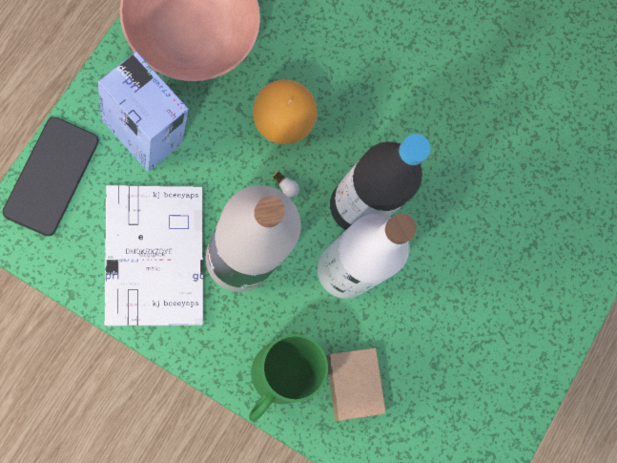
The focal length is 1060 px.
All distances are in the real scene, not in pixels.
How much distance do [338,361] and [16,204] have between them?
0.45 m

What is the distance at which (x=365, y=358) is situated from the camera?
53.20 inches

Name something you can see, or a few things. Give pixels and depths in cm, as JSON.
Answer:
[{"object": "box", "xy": [142, 111], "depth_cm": 123.0}, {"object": "bulb", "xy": [286, 184], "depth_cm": 138.6}, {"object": "book", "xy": [154, 256], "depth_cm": 134.8}, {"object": "mug", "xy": [287, 372], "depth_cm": 135.7}]

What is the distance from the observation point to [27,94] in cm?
214.5

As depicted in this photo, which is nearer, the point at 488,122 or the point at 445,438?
the point at 445,438

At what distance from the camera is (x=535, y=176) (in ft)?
4.82

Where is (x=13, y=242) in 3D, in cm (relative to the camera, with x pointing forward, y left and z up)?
(133.4, 37.1, -1.4)

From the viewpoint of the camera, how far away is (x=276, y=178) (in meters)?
1.39

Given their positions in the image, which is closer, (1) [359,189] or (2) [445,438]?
(1) [359,189]

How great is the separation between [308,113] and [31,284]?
16.19 inches

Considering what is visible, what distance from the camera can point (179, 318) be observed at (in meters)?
1.34

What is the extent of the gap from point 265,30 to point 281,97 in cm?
14.2

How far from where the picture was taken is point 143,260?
1.34 m

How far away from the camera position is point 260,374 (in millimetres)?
1257

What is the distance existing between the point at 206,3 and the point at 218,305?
1.340 ft

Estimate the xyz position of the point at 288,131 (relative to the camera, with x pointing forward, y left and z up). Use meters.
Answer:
(1.353, 0.026, 0.128)

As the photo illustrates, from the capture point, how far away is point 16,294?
2069 millimetres
